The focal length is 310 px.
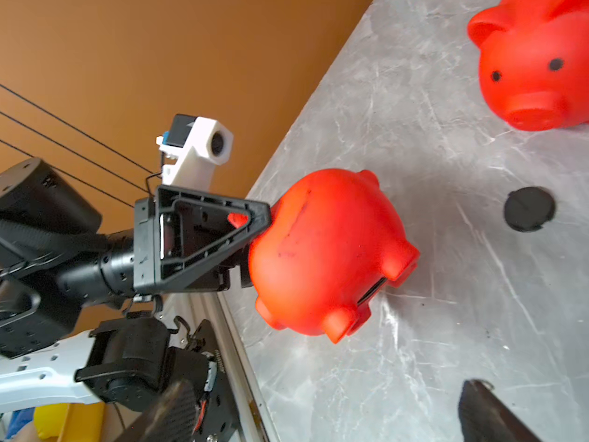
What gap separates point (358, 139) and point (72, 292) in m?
0.36

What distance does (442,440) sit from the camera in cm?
21.0

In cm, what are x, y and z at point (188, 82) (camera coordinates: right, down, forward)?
(-19.4, -24.1, 60.9)

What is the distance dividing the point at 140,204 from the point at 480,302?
26.1 cm

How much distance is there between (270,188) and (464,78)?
36.2cm

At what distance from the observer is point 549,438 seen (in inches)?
6.65

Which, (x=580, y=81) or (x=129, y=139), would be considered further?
(x=129, y=139)

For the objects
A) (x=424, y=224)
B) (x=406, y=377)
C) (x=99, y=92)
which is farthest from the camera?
(x=99, y=92)

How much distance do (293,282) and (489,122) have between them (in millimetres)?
252

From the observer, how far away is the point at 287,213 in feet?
0.67

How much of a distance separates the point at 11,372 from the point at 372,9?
74.5 cm

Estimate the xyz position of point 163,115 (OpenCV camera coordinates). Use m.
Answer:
(-0.239, -0.184, 0.613)

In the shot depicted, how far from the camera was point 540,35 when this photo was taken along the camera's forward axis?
18.1 centimetres

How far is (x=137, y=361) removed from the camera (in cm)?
36.7

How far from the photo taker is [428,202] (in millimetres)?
307

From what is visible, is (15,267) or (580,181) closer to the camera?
(580,181)

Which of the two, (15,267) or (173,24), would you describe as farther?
(173,24)

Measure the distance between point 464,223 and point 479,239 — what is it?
2.1 centimetres

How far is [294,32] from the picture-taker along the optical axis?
0.65m

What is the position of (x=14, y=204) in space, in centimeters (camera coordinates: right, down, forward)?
(-18.4, -1.0, 22.9)

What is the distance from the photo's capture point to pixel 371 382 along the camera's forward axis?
27.1 cm

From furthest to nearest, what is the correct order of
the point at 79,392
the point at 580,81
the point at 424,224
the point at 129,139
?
the point at 129,139 → the point at 79,392 → the point at 424,224 → the point at 580,81

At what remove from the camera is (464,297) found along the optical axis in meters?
0.24
